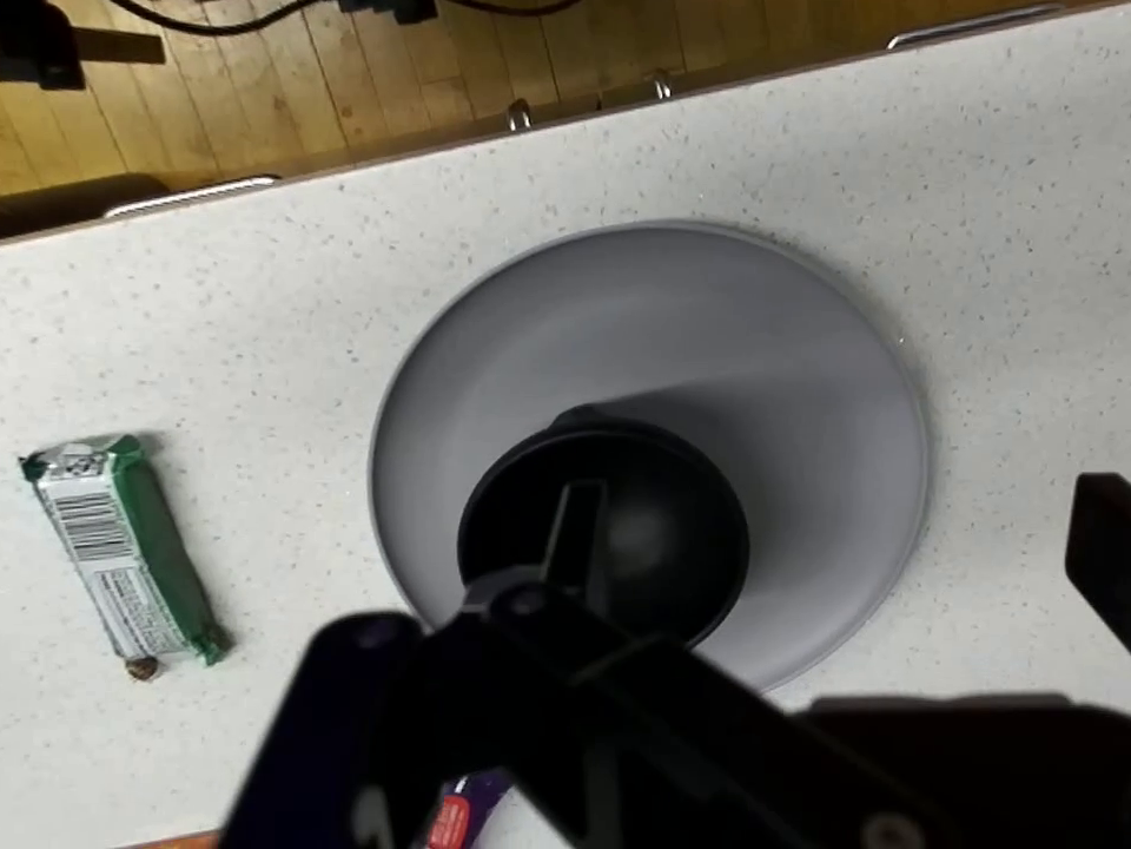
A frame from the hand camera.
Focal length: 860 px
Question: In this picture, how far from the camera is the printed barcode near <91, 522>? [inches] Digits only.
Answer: 15.0

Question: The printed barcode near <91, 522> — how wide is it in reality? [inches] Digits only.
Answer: 1.1

